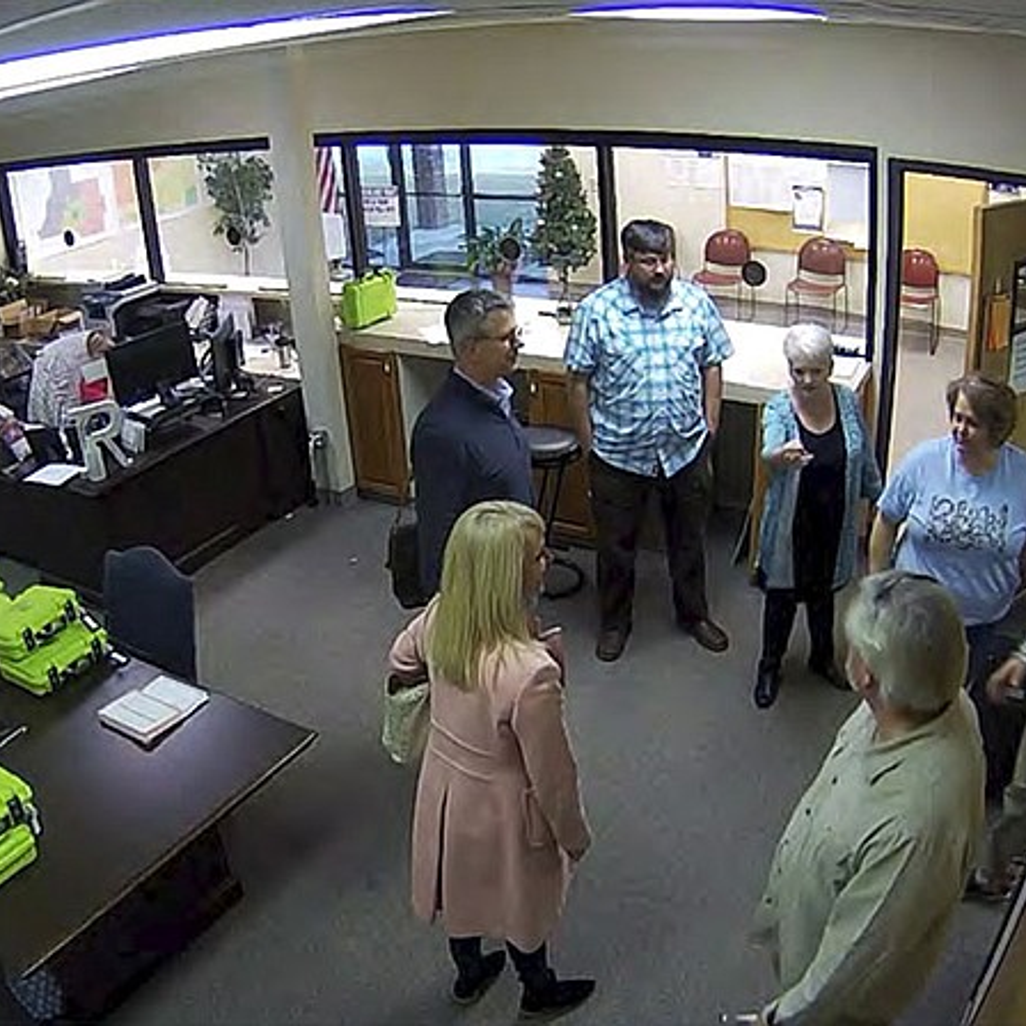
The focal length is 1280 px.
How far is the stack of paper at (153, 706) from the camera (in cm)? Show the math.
Edge pixels: (97, 715), (209, 695)
Actual span ≈ 37.8 cm
Span in the image = √((209 - 97)² + (715 - 695)²) = 114 px
Depth = focal length · actual span / span in the image = 1280 · 37.8 / 114 = 424.4 cm
